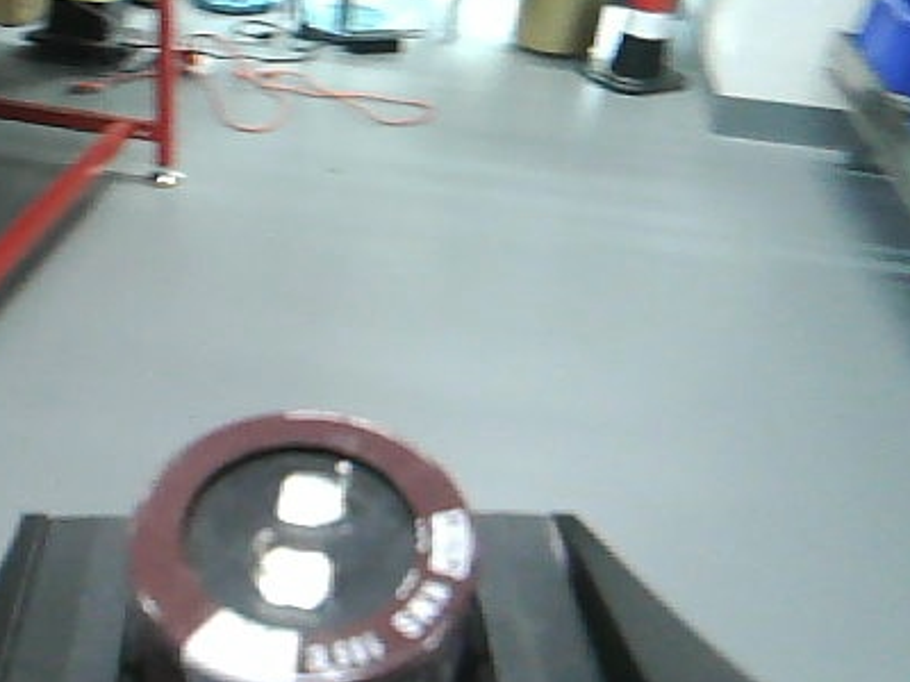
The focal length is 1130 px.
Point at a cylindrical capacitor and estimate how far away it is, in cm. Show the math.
Position in the image: (301, 544)
Edges: (139, 643), (462, 643)
Apparent size = 462 − 139 = 323 px
Actual size ≈ 2.7 cm
Distance from the camera = focal length × actual size ÷ apparent size = 1130 × 2.7 ÷ 323 = 9.4 cm
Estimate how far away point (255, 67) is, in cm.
329.5
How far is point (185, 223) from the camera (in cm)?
246.5
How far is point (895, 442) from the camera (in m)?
1.91
